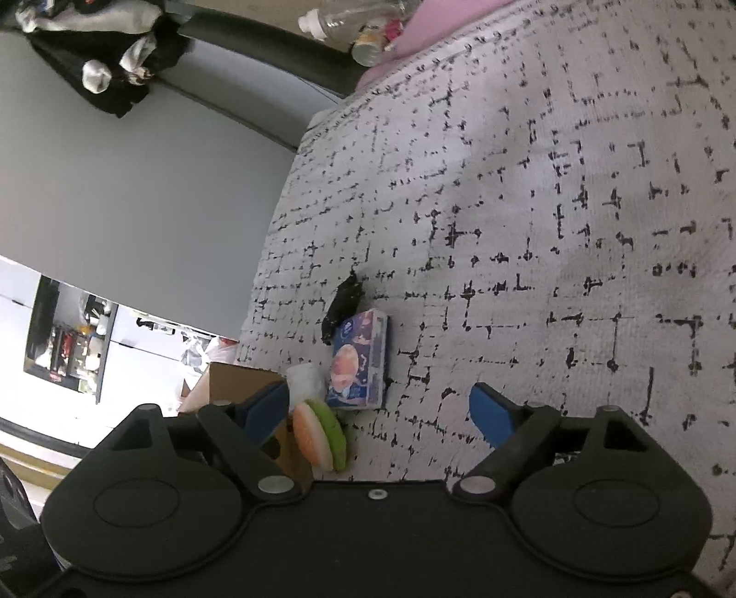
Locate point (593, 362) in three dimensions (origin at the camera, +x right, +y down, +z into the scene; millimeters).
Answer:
(96, 27, 130)

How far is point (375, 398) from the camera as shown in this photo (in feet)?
0.765

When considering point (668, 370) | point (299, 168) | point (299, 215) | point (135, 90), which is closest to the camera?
point (668, 370)

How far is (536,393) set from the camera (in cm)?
14.8

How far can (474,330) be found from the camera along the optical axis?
0.655 ft

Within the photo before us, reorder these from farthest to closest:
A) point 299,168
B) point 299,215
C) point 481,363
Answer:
point 299,168 > point 299,215 > point 481,363

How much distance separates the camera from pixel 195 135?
1.180m

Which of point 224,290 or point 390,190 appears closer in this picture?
point 390,190

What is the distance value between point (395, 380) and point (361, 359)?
29 millimetres

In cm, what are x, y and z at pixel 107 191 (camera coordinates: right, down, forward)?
(-103.2, -42.6, 95.8)

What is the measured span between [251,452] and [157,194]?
141.2cm

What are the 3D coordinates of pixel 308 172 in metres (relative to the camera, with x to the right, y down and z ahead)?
(-0.098, -0.185, 0.456)

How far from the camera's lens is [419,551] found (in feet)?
0.134

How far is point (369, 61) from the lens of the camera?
1.739 ft

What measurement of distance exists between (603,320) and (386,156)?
0.853 feet

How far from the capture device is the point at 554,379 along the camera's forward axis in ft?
0.469

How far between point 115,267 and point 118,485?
53.56 inches

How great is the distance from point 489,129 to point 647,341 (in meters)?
0.192

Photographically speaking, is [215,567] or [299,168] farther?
[299,168]

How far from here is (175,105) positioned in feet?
3.581

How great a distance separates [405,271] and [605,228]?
15.2 cm

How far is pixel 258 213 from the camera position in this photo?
140.1cm

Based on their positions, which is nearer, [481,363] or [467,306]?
[481,363]
